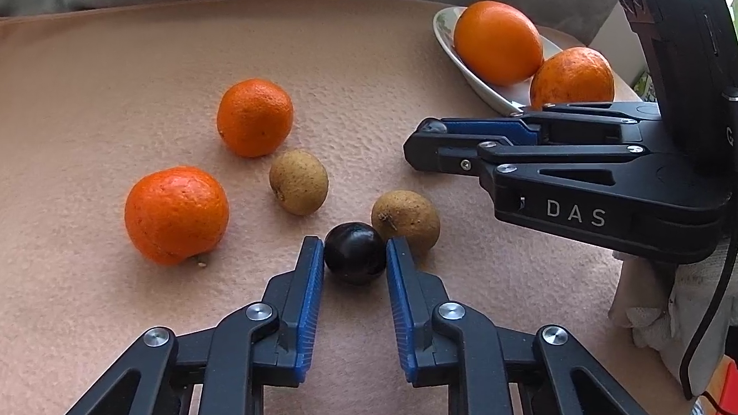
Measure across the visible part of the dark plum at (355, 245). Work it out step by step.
Actual span ≈ 2.4 cm
Edge pixels: (355, 221), (355, 285)
Span in pixels = 285 − 221 = 64 px
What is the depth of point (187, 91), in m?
0.177
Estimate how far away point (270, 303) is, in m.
0.085
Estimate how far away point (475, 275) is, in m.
0.140
